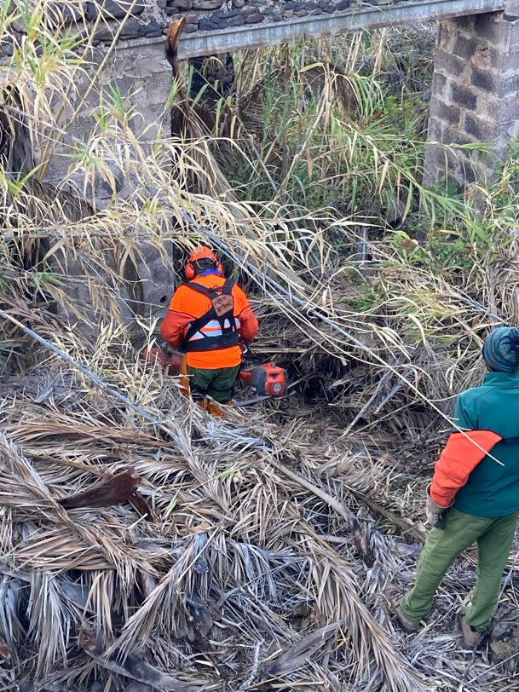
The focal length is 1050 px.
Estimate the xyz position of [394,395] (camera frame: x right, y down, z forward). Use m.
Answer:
(0.70, 0.26, 5.50)

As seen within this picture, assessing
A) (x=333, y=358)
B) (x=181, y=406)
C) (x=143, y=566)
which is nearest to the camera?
(x=143, y=566)

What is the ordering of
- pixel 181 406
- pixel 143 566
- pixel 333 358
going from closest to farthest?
1. pixel 143 566
2. pixel 181 406
3. pixel 333 358

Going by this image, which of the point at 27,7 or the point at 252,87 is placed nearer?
the point at 27,7

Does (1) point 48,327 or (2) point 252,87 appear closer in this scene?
(1) point 48,327

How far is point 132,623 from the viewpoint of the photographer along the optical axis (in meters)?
4.12

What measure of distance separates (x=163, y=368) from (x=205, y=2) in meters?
1.93

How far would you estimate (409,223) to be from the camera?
21.0 ft

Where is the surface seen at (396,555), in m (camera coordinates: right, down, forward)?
(0.62, 0.94, 4.75)

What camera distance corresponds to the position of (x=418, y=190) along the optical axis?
653 centimetres

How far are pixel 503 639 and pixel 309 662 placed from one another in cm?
86

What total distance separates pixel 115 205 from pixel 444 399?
6.22ft

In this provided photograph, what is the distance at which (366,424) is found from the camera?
5571 millimetres

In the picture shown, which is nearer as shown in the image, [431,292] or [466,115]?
[431,292]

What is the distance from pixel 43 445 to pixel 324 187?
2.57 m

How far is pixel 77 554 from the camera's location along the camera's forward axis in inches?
165

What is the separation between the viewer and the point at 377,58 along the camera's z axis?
21.6 ft

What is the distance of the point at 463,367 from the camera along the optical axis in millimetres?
5378

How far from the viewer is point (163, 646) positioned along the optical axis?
4.24 m

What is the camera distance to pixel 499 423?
3.91 m

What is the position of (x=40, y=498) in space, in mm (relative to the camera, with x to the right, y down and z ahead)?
(-902, 629, 4289)

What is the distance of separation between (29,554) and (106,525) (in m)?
0.33

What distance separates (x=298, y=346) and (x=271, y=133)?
1383mm
